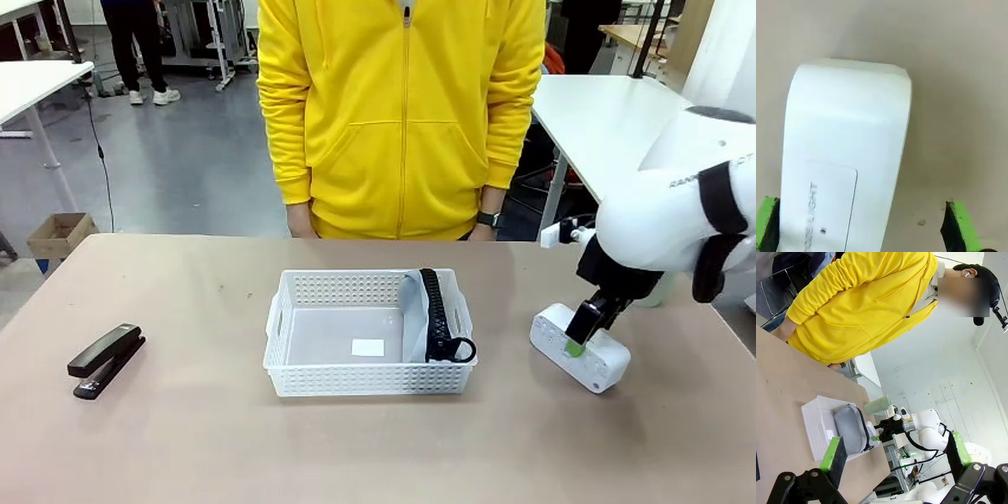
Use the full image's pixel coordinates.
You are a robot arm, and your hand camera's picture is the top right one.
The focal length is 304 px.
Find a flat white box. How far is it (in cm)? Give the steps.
Position in the image: (844, 156)
Edges: (781, 177), (894, 189)
Span in pixels = √((894 − 781)² + (189 − 177)²) = 114 px
Actual span ≈ 4.8 cm
Distance = focal length × actual span / span in pixels = 304 × 4.8 / 114 = 12.8 cm
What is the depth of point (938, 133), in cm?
18.4
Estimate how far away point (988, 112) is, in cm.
17.7
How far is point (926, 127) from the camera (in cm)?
18.4
